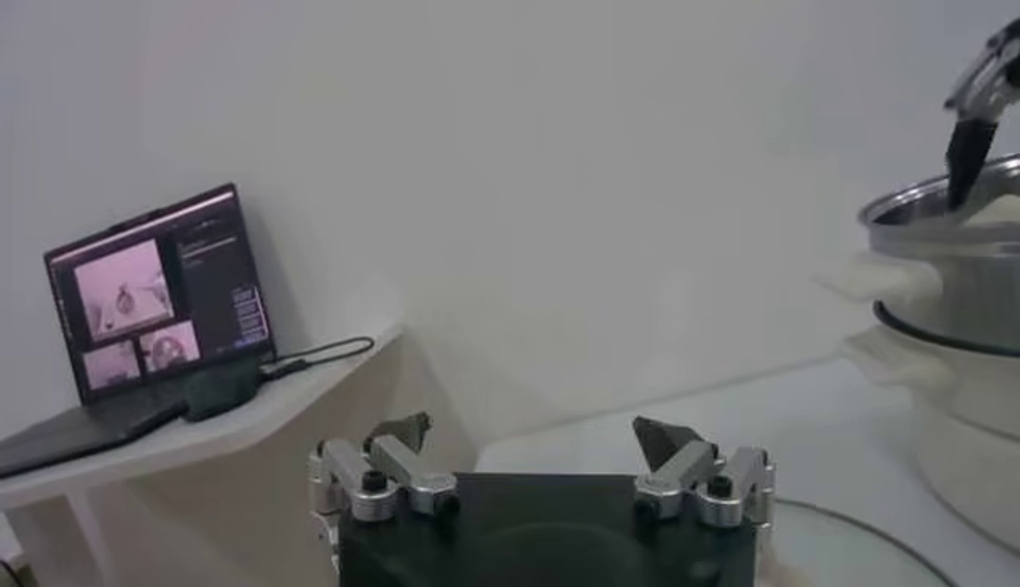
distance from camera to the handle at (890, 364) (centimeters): 36
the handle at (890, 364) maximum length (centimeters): 7
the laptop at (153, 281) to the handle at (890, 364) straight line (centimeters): 93
